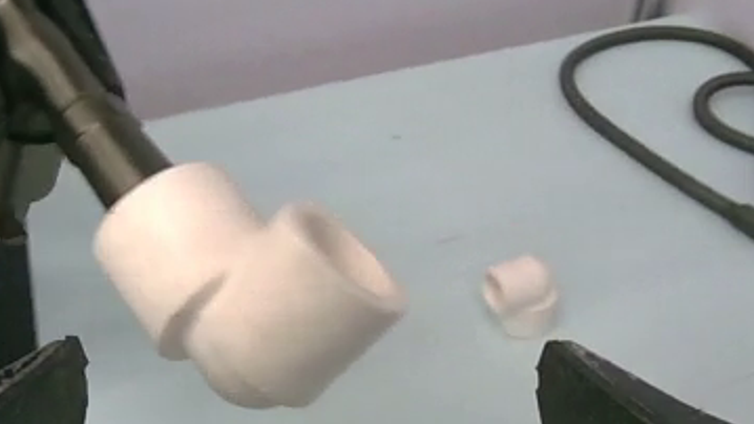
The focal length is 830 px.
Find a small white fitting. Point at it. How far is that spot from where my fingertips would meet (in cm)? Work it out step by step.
Where the fingertips would meet: pixel (311, 358), depth ≈ 14.9 cm
Small white fitting: pixel (521, 292), depth ≈ 52.4 cm
Forward = object depth − fingertip depth = 52.4 − 14.9 = 37.5 cm
Right of the fingertips ≈ 13.1 cm
Down from the fingertips ≈ 0.1 cm
Total distance = √(forward² + right² + down²) = √(37.5² + 13.1² + 0.1²) = 39.7 cm
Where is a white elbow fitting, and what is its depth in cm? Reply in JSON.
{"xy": [274, 303], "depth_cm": 17.6}
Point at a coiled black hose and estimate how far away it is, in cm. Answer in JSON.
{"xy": [750, 219], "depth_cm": 61.1}
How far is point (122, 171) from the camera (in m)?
0.196
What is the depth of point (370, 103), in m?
0.763
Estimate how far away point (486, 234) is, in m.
0.631
